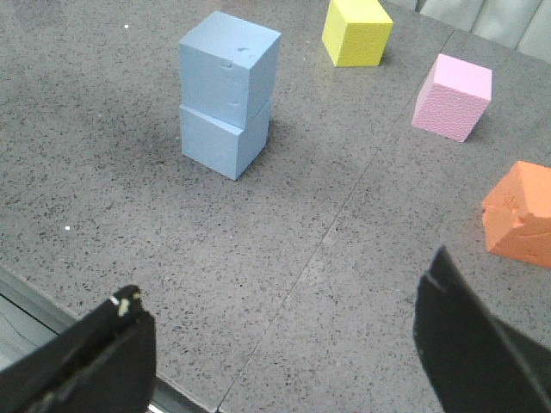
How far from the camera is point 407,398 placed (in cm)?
29.4

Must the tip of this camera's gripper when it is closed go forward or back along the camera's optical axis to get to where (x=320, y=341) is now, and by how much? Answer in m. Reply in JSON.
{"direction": "forward", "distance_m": 0.194}

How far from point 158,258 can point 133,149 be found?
124mm

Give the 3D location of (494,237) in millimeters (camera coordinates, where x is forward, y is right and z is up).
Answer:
(378, 196, -37)

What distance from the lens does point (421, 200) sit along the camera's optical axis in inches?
16.24

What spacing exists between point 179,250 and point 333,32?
1.143ft

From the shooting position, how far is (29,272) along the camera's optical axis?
31.4 cm

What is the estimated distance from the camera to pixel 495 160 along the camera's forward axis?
466 millimetres

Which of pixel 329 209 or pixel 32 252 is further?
pixel 329 209

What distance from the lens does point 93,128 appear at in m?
0.414

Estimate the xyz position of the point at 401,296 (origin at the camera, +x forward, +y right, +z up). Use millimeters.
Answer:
(343, 103, -80)

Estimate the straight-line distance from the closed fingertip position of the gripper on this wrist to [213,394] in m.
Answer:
0.193

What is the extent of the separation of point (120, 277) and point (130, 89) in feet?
0.744

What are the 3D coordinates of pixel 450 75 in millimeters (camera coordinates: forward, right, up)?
(452, 188, 128)

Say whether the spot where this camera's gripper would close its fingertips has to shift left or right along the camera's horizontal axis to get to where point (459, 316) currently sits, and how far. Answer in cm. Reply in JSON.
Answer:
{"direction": "right", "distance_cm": 3.7}

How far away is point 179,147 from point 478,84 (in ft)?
1.034

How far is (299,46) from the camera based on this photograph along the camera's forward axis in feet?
1.828

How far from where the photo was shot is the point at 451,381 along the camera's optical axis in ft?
0.312

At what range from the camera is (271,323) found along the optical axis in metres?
0.314

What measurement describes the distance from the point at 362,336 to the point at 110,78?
0.368m

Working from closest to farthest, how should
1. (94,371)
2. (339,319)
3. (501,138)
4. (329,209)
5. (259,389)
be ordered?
1. (94,371)
2. (259,389)
3. (339,319)
4. (329,209)
5. (501,138)

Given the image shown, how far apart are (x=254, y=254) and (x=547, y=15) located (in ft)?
1.805

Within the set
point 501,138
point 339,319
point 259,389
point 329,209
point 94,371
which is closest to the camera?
point 94,371

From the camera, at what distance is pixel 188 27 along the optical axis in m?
0.550

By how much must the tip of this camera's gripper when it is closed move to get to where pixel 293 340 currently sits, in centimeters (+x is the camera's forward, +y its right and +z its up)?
(19.2, 1.2, -7.2)

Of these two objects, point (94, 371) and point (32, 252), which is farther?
point (32, 252)
